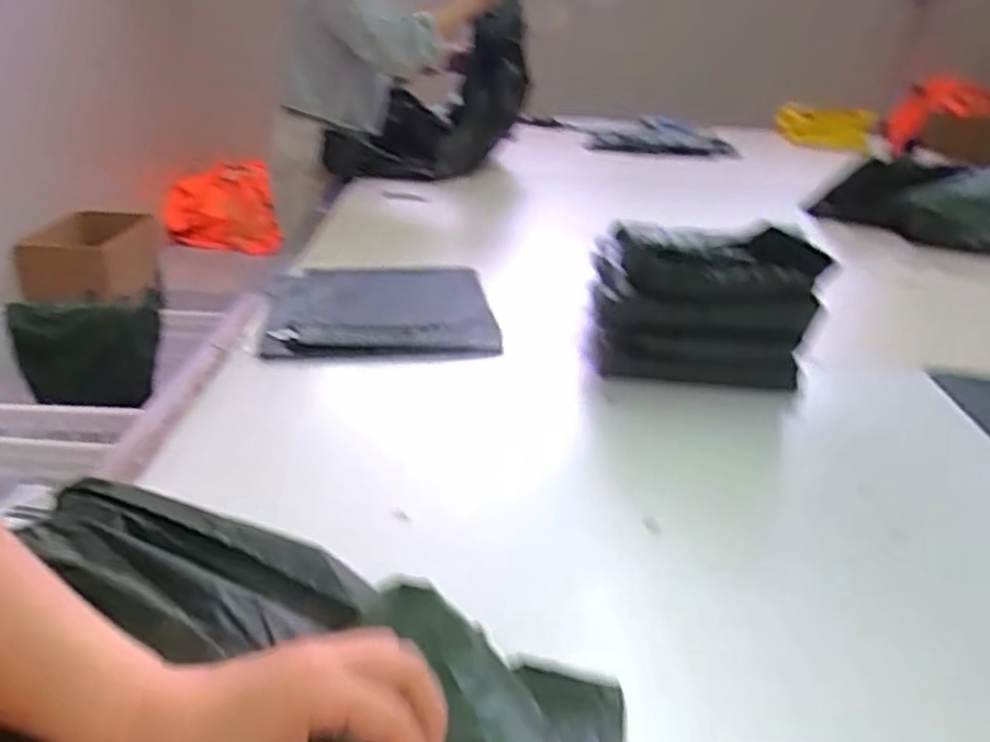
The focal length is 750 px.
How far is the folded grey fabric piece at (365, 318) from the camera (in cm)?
105.9
